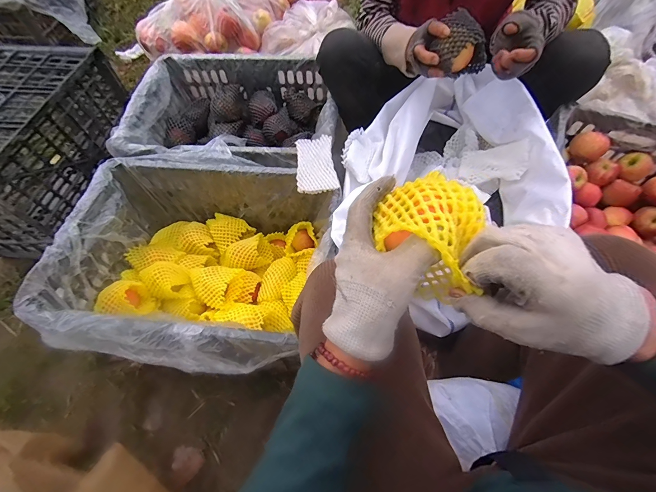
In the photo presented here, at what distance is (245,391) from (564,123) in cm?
90.4

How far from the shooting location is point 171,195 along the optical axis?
2.368ft

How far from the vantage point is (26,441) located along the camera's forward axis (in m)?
0.56

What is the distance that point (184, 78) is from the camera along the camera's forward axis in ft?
2.89

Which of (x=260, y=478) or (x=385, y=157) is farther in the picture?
(x=385, y=157)

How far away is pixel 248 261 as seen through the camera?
708 millimetres

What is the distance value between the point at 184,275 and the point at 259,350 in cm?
28.4

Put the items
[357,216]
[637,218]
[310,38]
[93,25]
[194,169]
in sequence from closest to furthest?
[357,216] < [194,169] < [637,218] < [310,38] < [93,25]

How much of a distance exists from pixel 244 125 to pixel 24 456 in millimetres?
818

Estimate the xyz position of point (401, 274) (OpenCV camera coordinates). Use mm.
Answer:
(51, 20, 217)

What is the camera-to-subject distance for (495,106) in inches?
25.87

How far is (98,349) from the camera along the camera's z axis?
1.638 ft

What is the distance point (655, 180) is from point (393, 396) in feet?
2.70

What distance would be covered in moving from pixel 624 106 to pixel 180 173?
1.23 meters

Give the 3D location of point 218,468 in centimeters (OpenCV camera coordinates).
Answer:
(-22.1, 45.1, 63.2)

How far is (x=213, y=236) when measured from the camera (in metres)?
0.72

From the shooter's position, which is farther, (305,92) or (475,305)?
(305,92)

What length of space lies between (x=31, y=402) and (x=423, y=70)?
106.7 centimetres

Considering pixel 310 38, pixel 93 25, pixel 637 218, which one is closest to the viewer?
pixel 637 218

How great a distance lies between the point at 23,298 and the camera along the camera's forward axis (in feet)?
1.60

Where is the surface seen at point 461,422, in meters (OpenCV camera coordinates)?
(0.193, 0.255, 0.451)

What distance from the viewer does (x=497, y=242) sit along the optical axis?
7.92 inches
